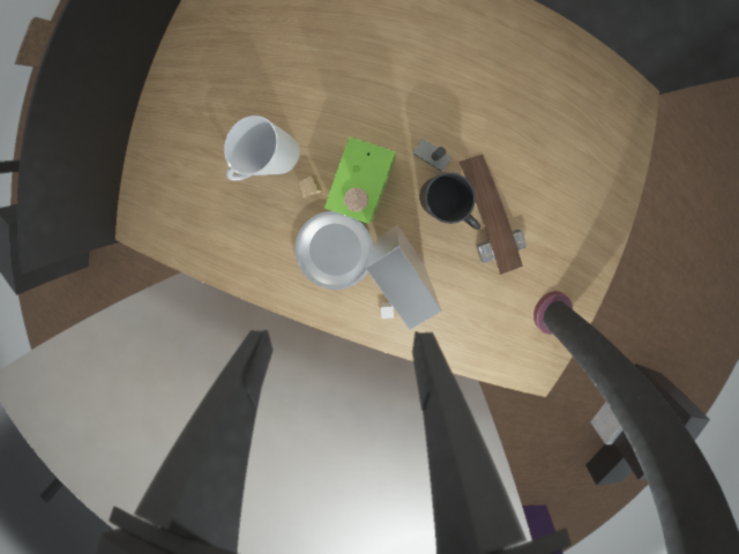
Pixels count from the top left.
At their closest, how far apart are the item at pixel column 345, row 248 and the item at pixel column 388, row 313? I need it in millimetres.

61

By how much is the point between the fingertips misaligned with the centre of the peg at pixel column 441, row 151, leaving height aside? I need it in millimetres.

155

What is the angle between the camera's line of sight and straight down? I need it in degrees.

17

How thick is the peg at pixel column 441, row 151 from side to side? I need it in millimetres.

15

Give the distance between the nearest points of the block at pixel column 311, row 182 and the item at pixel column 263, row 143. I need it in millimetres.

31

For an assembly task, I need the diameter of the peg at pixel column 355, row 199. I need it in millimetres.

36

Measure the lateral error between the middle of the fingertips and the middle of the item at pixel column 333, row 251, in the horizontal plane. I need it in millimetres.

94

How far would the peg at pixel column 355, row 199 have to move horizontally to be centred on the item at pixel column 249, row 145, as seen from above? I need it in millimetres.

174

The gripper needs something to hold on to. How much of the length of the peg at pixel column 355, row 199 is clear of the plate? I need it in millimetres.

9

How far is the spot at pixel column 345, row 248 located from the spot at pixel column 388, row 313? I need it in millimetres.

140

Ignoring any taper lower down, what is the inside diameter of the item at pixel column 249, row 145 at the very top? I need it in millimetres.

86

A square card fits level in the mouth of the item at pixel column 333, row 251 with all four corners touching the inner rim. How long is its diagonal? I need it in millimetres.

133

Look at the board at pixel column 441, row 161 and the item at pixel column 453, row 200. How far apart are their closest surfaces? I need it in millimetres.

8

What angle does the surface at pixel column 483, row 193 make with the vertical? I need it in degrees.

81

